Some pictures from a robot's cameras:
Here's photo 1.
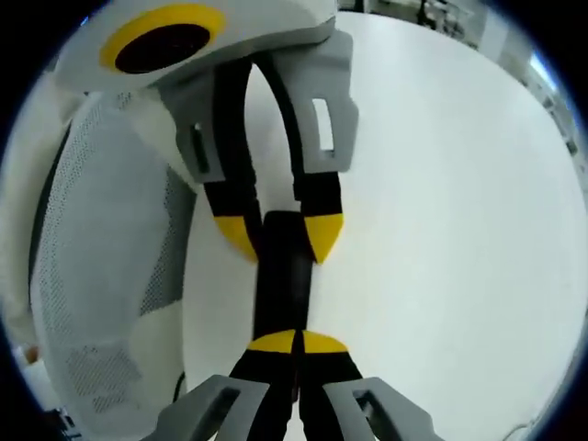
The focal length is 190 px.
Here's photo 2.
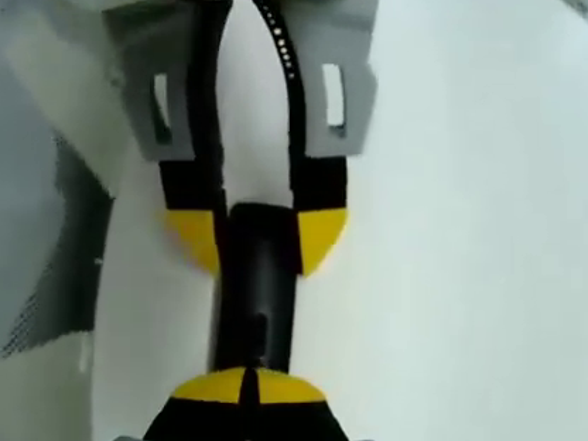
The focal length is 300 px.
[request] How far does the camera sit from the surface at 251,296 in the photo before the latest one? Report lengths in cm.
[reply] It's roughly 14.6cm from the lens.
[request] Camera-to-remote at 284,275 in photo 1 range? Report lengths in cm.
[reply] It's about 12.9cm away.
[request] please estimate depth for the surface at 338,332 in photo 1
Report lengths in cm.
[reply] That's 12.9cm.
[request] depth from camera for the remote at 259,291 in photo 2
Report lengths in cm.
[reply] Depth: 14.1cm.
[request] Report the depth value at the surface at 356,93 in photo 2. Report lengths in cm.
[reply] It's about 9.5cm away.
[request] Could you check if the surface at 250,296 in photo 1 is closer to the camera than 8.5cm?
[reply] No
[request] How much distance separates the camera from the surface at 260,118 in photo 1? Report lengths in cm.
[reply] 17.9cm or so.
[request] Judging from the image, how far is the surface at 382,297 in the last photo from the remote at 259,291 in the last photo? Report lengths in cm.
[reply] About 7.0cm, straight-line.
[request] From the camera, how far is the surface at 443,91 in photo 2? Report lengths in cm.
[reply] It's about 20.2cm away.
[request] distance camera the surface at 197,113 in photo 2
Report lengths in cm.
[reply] 10.3cm, roughly.
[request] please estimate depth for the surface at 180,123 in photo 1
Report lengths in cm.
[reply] Estimated at 7.3cm.
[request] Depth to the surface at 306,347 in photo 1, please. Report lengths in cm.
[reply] Maybe 8.1cm.
